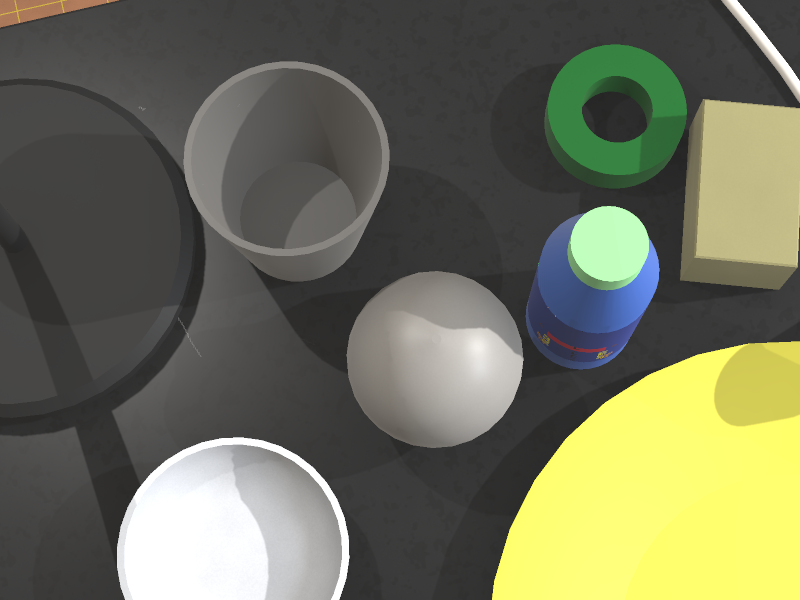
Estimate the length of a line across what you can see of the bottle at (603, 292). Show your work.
Physical size ≈ 4.7 cm
Edge pixels: (539, 260), (643, 313)
Size in pixels = √((643 - 539)² + (313 - 260)²) = 117 px
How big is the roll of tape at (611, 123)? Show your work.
Physical size ≈ 6.6 cm
Edge pixels: (592, 184), (637, 48)
Size in pixels = √((637 - 592)² + (184 - 48)²) = 143 px
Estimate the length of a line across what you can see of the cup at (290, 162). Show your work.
Physical size ≈ 8.5 cm
Edge pixels: (213, 93), (364, 228)
Size in pixels = √((364 - 213)² + (228 - 93)²) = 203 px
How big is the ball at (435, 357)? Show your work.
Physical size ≈ 7.3 cm
Edge pixels: (435, 271), (435, 447)
Size in pixels = 447 - 271 = 176 px
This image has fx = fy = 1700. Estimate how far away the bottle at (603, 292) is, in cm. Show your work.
Distance = focal length · physical size / size in pixels = 1700 · 4.7 / 117 = 68.3 cm
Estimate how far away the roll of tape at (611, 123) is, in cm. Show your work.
Distance = focal length · physical size / size in pixels = 1700 · 6.6 / 143 = 78.5 cm
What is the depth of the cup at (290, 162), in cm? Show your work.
Distance = focal length · physical size / size in pixels = 1700 · 8.5 / 203 = 71.2 cm
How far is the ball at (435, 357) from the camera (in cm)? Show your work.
Distance = focal length · physical size / size in pixels = 1700 · 7.3 / 176 = 70.5 cm
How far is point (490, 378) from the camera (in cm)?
68.9
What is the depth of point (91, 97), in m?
0.770
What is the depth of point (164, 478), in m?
0.721
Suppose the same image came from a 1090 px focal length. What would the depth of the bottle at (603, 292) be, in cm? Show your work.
Distance = focal length · physical size / size in pixels = 1090 · 4.7 / 117 = 43.8 cm
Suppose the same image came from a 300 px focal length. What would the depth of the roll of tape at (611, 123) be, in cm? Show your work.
Distance = focal length · physical size / size in pixels = 300 · 6.6 / 143 = 13.8 cm
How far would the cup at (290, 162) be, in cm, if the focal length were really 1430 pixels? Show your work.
Distance = focal length · physical size / size in pixels = 1430 · 8.5 / 203 = 59.9 cm
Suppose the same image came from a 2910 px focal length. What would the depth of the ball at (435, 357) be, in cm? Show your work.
Distance = focal length · physical size / size in pixels = 2910 · 7.3 / 176 = 120.7 cm
